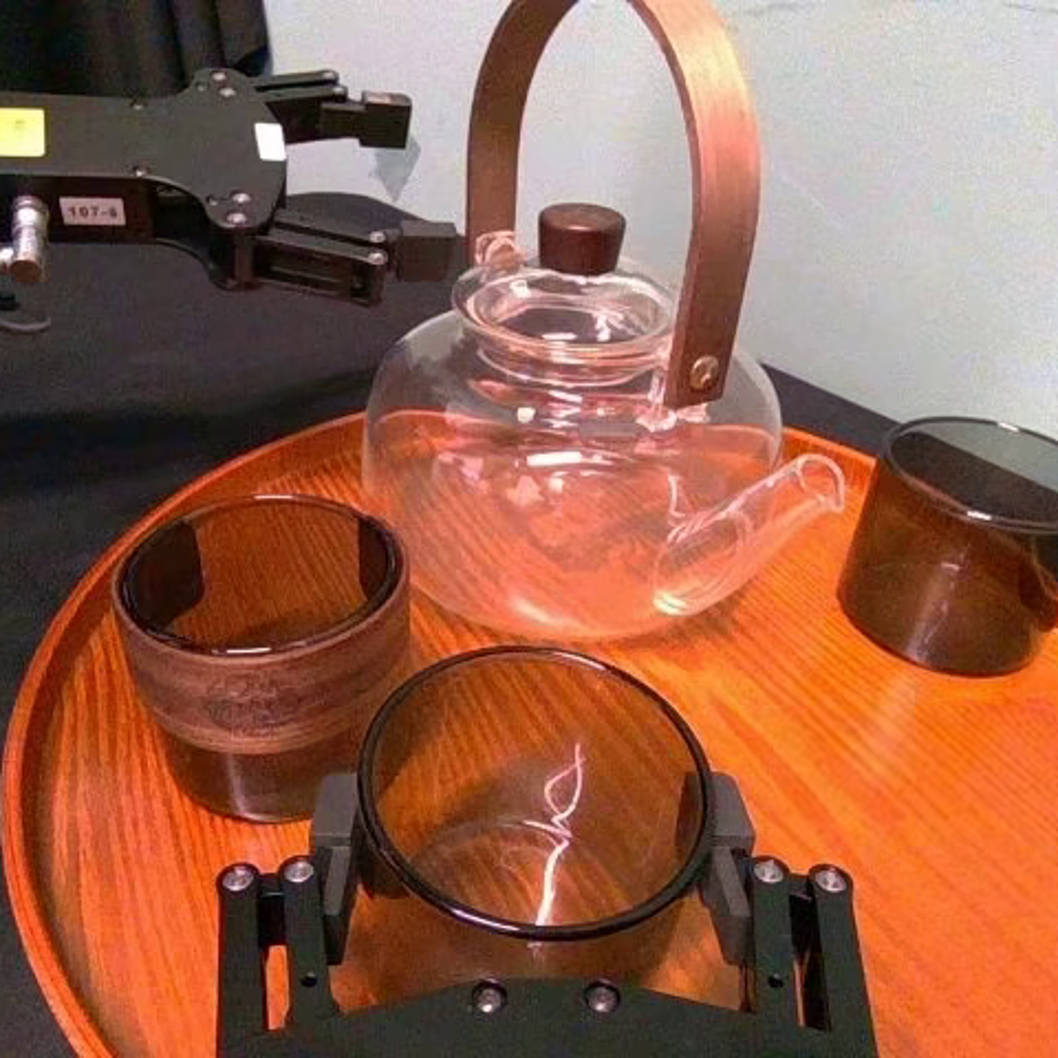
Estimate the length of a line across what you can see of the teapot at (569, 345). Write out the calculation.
True span ~ 19.0 cm
Endpoints: (492, 41), (642, 631)
Apparent span = sqrt((642 - 492)**2 + (631 - 41)**2) = 609 px
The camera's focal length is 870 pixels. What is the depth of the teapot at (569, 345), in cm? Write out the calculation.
Depth = focal length * true span / apparent span = 870 * 19.0 / 609 = 27.1 cm
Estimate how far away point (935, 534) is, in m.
0.260
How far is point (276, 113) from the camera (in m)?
0.320
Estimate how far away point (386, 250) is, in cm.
27.8
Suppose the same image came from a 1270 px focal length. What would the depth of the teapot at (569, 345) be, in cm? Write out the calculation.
Depth = focal length * true span / apparent span = 1270 * 19.0 / 609 = 39.6 cm
